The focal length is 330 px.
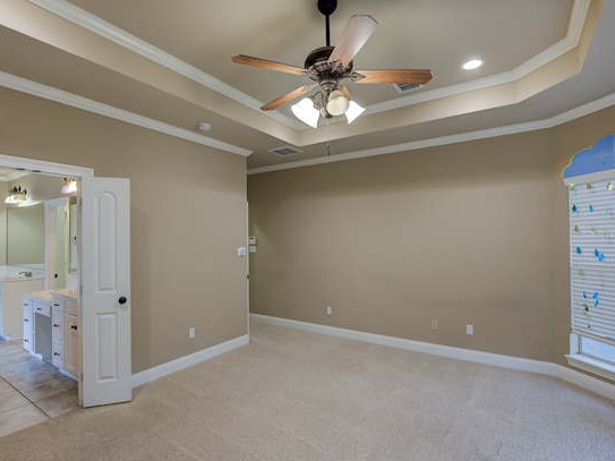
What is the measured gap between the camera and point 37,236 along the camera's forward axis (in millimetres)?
5638

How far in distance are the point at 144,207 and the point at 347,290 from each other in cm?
314

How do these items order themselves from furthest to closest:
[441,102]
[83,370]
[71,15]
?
[441,102] → [83,370] → [71,15]

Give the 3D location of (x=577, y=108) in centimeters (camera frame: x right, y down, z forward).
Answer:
(274, -124, 346)

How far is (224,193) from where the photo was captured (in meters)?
4.53

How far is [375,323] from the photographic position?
4.89m

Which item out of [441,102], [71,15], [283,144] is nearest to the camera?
[71,15]

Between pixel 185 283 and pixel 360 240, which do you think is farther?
pixel 360 240

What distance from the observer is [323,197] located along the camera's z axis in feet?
17.7

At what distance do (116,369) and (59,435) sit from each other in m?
0.62

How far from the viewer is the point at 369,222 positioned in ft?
16.3

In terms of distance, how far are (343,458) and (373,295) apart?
110 inches

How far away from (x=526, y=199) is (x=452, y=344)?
2000mm

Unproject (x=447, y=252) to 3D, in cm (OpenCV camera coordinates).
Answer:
(184, 28, 439)

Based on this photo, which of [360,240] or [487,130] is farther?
[360,240]

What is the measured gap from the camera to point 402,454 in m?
2.36

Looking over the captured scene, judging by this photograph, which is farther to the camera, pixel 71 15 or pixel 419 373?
pixel 419 373

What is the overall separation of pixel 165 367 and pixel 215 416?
1169 millimetres

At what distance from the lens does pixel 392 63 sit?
10.2 feet

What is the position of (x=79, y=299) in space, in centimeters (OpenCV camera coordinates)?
(-206, 62, 288)

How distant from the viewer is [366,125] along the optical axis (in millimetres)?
4148

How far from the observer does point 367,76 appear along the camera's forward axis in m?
2.25

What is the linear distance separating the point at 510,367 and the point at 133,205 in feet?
15.3
